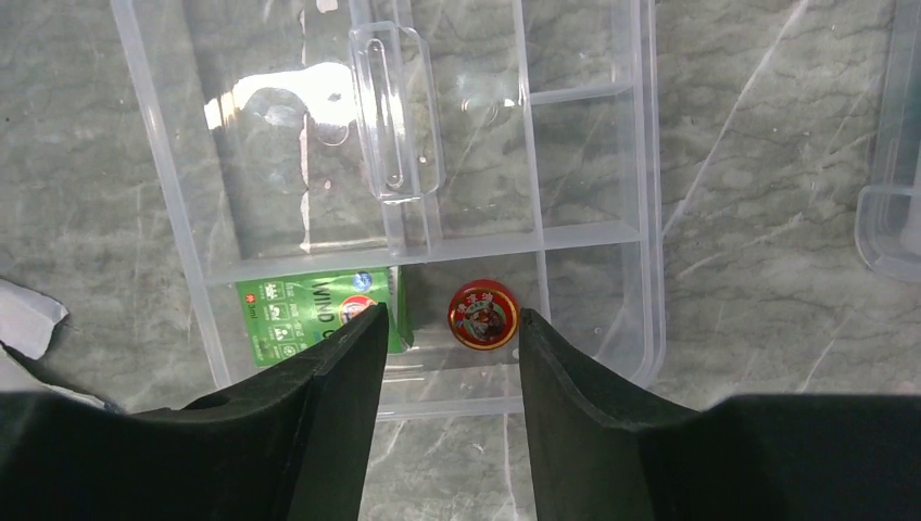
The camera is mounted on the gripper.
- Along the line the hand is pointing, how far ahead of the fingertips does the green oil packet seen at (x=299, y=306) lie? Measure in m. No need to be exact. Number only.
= 0.01
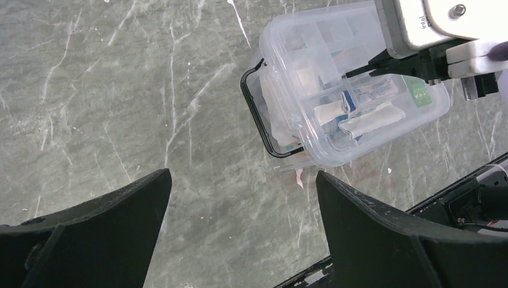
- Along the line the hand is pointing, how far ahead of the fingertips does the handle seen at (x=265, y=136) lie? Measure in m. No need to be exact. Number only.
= 0.12
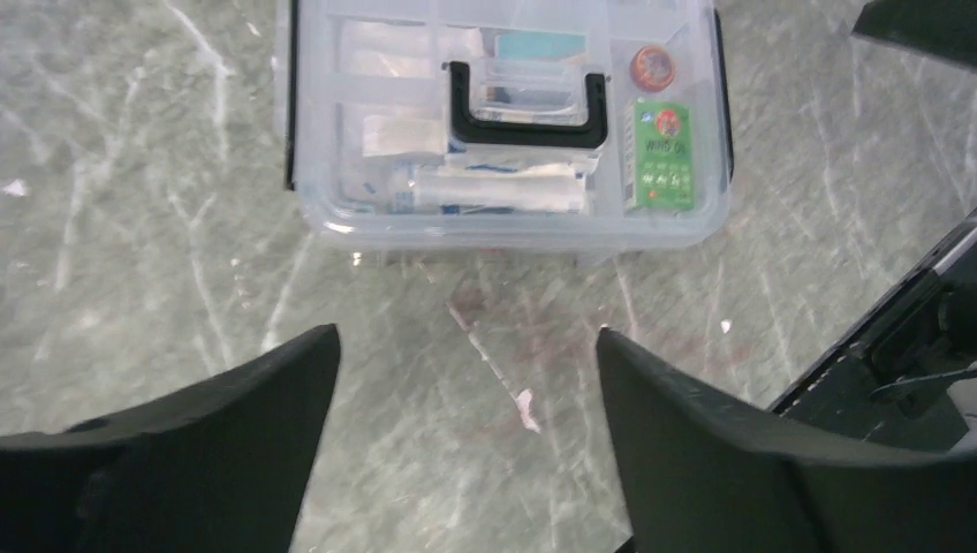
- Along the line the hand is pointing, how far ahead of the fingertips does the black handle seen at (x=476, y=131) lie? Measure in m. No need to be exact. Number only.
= 0.12
